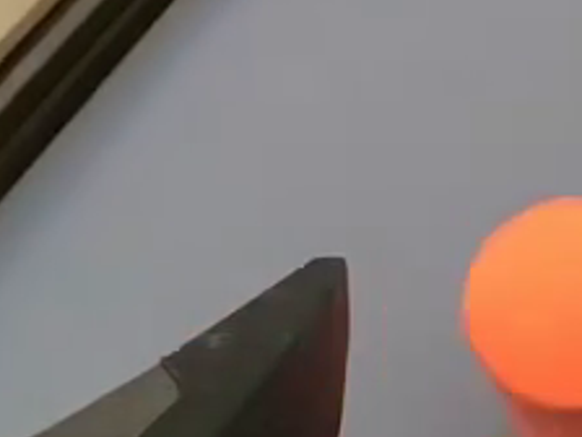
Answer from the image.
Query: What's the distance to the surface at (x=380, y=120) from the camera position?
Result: About 20.8 cm
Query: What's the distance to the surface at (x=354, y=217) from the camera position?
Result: About 19.6 cm
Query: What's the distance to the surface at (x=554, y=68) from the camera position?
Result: About 19.7 cm
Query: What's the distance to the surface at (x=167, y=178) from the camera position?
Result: About 22.2 cm
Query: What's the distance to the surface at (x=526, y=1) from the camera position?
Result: About 21.1 cm
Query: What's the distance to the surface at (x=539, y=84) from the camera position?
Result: About 19.7 cm
